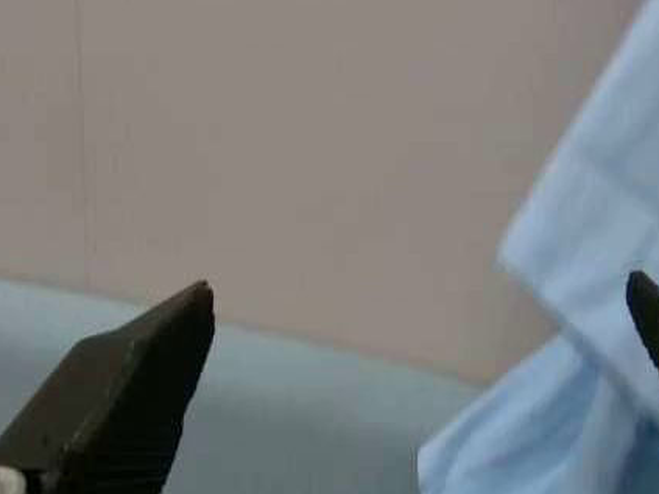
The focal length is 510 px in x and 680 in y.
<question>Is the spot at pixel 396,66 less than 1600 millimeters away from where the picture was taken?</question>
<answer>Yep.</answer>
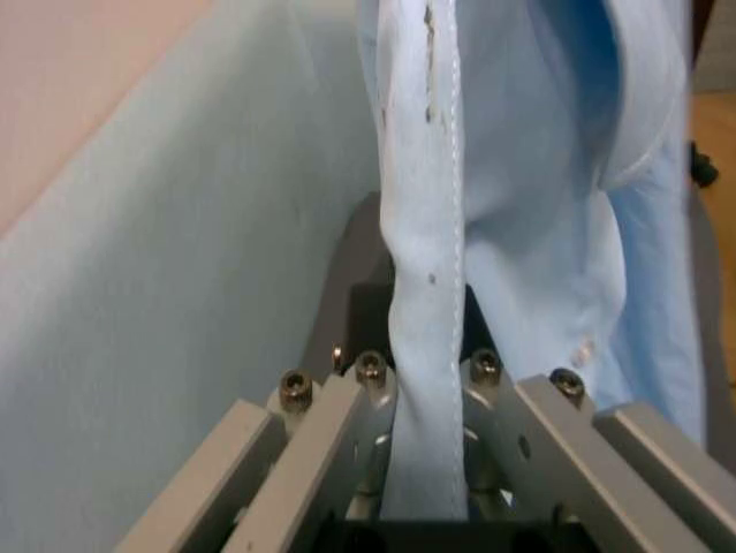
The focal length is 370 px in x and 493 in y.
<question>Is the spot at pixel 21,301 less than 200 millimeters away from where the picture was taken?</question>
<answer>Nope.</answer>
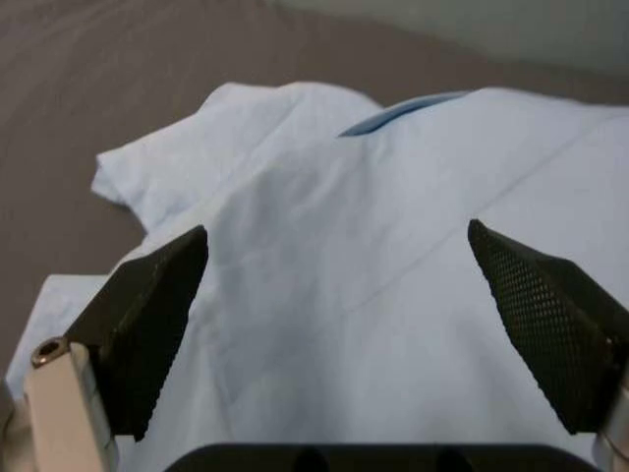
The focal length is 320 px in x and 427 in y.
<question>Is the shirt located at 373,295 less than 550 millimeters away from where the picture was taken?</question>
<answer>Yep.</answer>
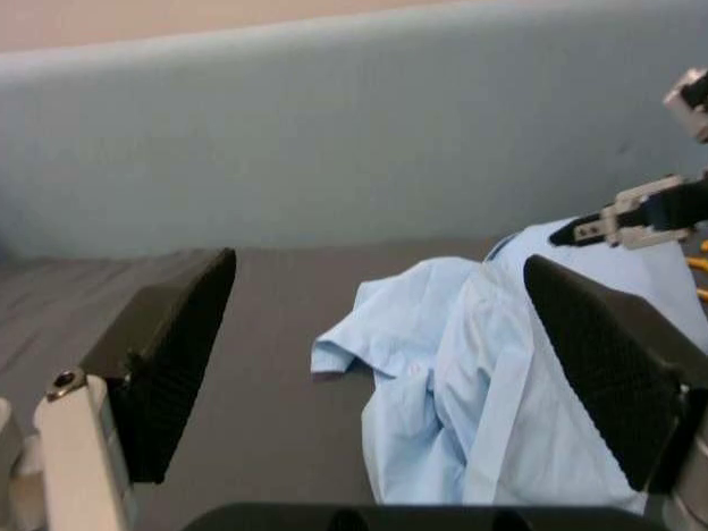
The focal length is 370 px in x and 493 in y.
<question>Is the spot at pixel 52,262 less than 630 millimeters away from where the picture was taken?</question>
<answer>Nope.</answer>
